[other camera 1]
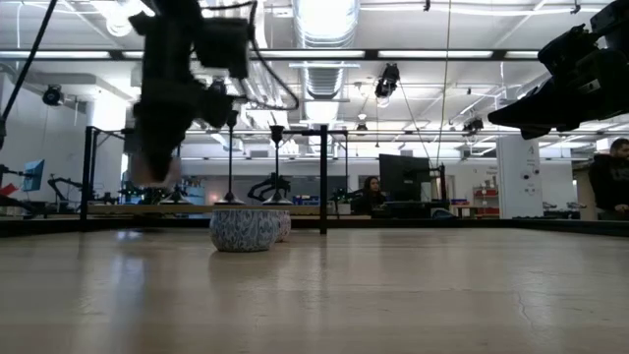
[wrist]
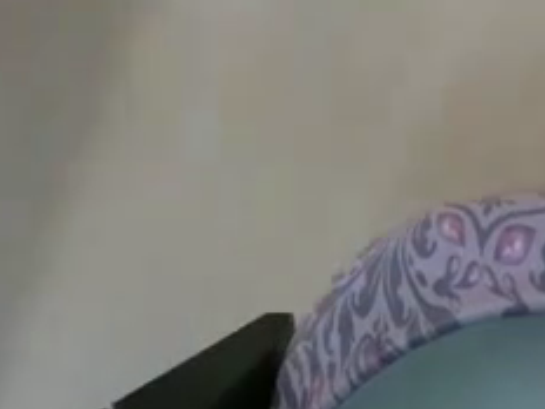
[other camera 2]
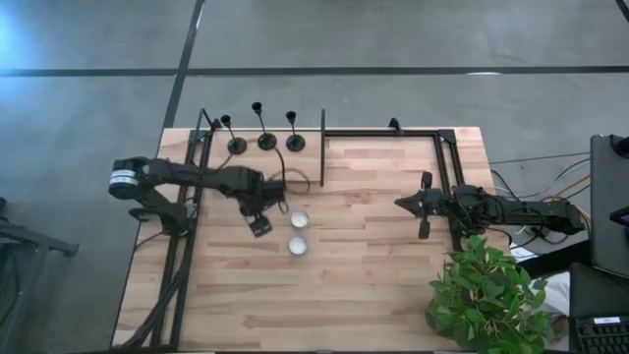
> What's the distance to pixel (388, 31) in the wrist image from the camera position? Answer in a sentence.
The camera is 5.5 inches from pixel (388, 31) in the wrist image.
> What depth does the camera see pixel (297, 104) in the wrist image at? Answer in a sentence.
It's roughly 5.8 inches from the lens.
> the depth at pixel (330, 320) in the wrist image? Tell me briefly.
Estimated at 3.3 inches.
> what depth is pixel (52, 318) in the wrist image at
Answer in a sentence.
It's 6.7 inches away.
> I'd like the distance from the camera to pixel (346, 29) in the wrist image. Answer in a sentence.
Its depth is about 5.5 inches.
